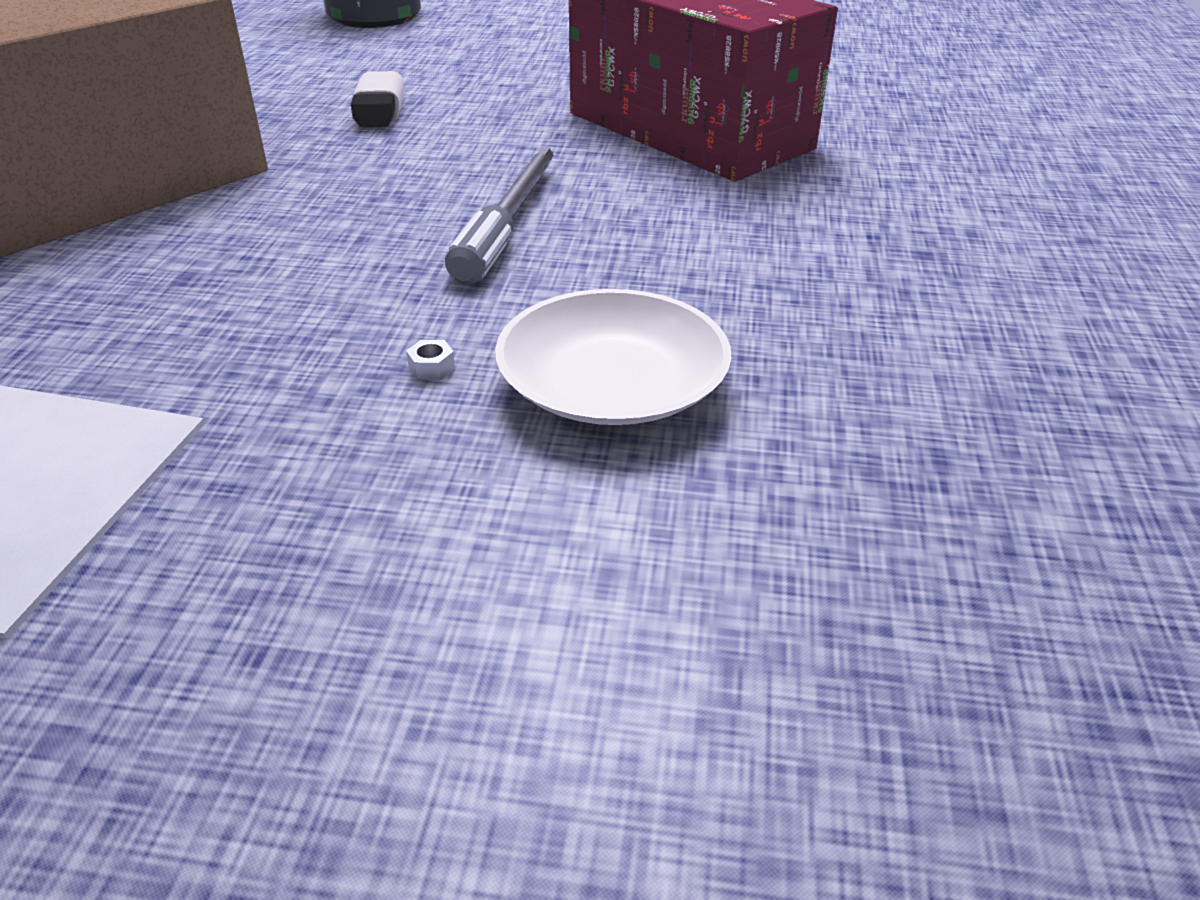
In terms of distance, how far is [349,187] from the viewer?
0.52 m

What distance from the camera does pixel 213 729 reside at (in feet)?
0.83

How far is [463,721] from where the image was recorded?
0.841 feet

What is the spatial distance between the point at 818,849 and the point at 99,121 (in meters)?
0.45

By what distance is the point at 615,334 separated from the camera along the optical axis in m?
0.40

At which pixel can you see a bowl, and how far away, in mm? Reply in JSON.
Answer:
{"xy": [613, 355], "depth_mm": 386}

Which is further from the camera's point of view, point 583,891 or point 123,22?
point 123,22

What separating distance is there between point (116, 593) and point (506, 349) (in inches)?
6.19

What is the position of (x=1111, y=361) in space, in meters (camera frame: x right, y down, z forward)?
(0.208, -0.036, 0.392)

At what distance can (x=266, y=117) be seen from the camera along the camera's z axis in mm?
597

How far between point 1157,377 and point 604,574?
24.5 centimetres

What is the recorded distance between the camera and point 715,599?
0.953 feet

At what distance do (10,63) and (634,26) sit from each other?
30.5 cm

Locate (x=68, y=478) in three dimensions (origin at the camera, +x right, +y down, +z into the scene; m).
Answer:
(-0.180, 0.010, 0.327)

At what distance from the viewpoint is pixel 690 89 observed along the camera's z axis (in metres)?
0.52

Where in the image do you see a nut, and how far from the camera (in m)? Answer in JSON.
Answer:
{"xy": [430, 359], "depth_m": 0.375}

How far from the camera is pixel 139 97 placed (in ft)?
1.53

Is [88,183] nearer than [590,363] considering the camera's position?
No

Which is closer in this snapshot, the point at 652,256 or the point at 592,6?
the point at 652,256
